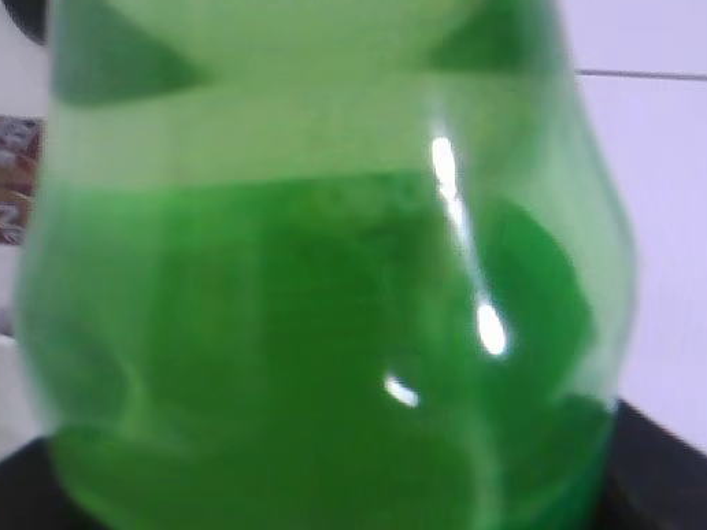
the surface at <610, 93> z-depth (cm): 45.1
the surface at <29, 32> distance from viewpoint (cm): 32.3
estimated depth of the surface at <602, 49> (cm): 45.8
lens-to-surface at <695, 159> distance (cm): 43.5
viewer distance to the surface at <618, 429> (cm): 8.1
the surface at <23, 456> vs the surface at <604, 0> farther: surface at <604, 0>
